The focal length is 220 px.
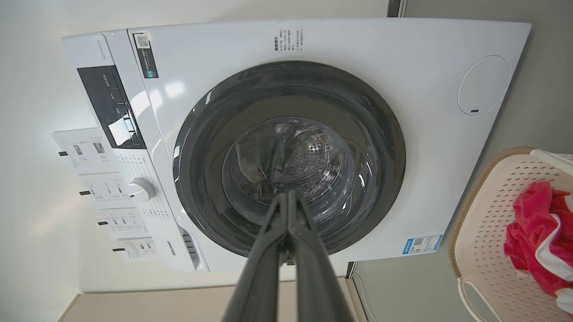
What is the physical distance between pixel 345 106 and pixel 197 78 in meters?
0.266

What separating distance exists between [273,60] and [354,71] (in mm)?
143

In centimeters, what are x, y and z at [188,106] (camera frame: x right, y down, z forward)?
(-17.0, -9.7, 38.8)

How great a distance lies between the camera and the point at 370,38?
36.3 cm

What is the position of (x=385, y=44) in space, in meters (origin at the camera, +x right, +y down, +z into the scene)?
(0.168, -0.196, 0.369)

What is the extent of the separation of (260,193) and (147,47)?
381 millimetres

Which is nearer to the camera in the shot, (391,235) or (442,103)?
(442,103)

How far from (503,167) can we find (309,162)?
0.356m

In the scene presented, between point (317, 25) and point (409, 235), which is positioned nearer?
point (317, 25)

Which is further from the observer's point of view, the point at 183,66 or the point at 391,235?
the point at 391,235

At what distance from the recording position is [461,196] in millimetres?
554

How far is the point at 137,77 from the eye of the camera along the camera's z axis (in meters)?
0.356

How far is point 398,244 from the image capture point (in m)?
0.648

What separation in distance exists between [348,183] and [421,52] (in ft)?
1.004

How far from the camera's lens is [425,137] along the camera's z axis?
18.12 inches

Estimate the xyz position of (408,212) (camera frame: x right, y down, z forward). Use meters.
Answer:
(0.324, 0.136, 0.578)

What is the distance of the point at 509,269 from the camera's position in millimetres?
409

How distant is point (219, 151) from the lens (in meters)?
0.448

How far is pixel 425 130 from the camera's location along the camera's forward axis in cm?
45.2

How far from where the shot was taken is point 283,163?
0.541 meters
